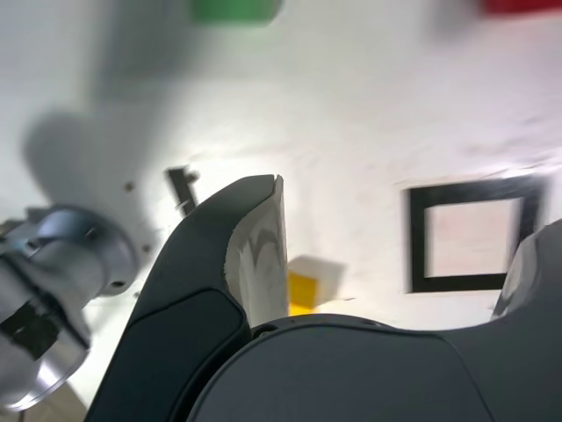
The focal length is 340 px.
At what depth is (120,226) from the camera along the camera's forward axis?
0.329 meters

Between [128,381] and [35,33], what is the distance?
11.48 inches

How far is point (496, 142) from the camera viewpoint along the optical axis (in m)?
0.234

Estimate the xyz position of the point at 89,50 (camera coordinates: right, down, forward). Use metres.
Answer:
(-0.139, -0.118, 0.249)

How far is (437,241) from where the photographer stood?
0.280 meters

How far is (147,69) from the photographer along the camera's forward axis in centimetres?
24.9

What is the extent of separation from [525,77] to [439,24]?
6.5 cm

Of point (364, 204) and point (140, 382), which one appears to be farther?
point (364, 204)

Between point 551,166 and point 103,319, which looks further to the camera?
point 103,319

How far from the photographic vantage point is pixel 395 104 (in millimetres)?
233

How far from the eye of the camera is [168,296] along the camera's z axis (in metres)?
0.073

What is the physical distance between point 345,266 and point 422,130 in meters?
0.133

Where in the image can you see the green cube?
[234,10]

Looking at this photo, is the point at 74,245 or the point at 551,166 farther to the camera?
the point at 74,245

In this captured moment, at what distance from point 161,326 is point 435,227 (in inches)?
10.05

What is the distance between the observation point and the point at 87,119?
278 millimetres

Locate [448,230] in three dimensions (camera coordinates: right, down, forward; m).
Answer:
(0.136, 0.015, 0.273)

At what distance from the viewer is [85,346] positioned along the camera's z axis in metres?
0.299
